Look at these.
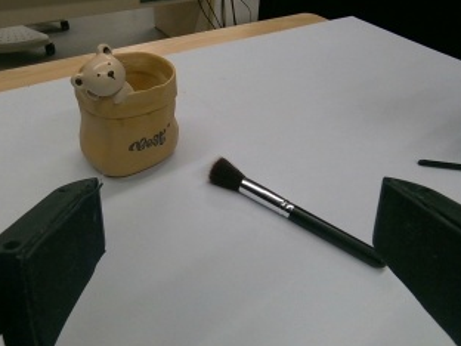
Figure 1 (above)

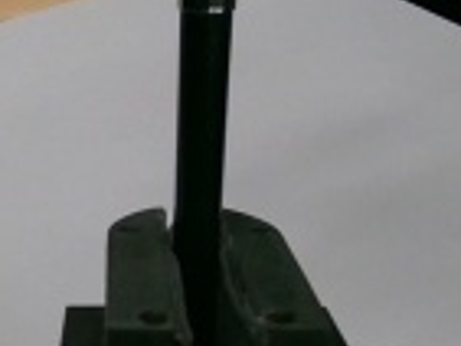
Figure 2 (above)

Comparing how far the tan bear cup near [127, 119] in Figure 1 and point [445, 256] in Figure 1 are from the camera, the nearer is point [445, 256] in Figure 1.
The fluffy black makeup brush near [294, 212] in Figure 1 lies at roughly 0.250 m from the camera.
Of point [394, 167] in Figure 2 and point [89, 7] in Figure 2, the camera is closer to point [394, 167] in Figure 2.
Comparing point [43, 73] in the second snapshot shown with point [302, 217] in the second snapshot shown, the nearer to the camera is point [302, 217] in the second snapshot shown.
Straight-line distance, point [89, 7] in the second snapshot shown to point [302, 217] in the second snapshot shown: 0.237 m.
